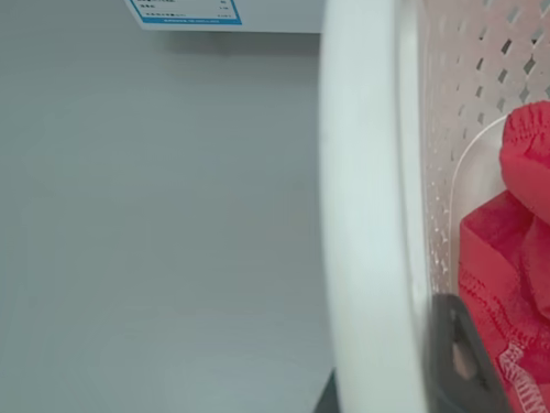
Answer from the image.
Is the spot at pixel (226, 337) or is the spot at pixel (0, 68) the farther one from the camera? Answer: spot at pixel (0, 68)
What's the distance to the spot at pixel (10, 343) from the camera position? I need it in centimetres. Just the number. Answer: 38.1
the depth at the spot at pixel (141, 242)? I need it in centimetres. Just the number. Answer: 38.4
